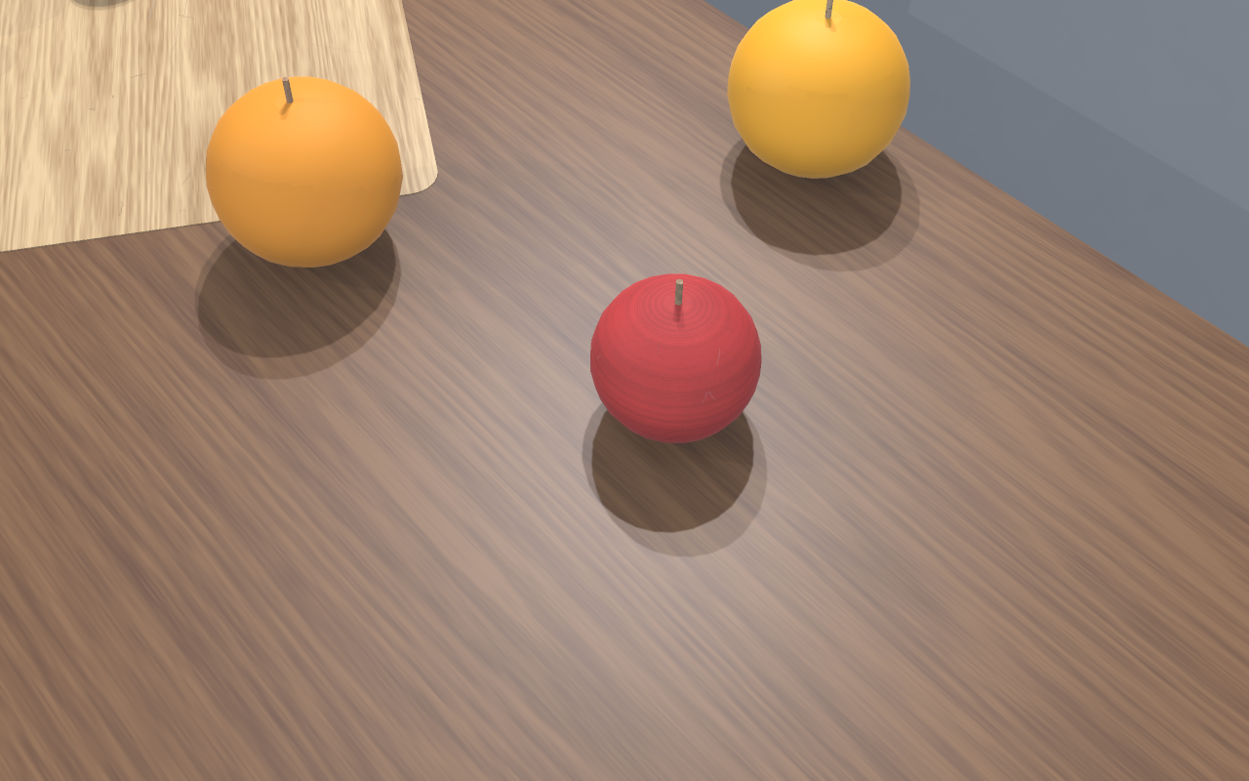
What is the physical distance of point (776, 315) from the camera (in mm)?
555

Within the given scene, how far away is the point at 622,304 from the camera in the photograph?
0.486 m

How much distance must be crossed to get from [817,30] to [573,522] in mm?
227

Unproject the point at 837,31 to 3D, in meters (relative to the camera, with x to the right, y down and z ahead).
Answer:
(0.086, -0.145, 0.561)

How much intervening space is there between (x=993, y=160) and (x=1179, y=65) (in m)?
0.183

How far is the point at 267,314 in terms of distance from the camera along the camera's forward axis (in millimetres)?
553

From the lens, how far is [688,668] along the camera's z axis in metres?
0.450

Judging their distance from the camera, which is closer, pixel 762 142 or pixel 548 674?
pixel 548 674

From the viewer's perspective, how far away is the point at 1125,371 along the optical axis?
0.537 meters

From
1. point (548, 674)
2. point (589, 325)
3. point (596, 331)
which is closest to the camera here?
point (548, 674)

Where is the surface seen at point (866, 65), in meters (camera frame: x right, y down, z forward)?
(0.098, -0.131, 0.559)

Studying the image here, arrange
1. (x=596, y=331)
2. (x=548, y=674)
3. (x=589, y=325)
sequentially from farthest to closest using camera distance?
1. (x=589, y=325)
2. (x=596, y=331)
3. (x=548, y=674)

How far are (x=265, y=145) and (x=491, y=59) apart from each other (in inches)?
6.93

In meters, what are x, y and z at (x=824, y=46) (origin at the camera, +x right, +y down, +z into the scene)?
(0.080, -0.138, 0.558)

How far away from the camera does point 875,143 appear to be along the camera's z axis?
57.6 centimetres

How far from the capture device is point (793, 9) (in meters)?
0.574

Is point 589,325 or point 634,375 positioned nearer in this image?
point 634,375

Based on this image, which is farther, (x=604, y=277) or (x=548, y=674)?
(x=604, y=277)

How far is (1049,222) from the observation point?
1.943 feet

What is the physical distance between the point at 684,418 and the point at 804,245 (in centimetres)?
13.6

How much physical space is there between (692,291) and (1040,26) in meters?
0.570

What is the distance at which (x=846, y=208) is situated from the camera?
1.958ft

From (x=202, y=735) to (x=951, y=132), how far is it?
794 mm
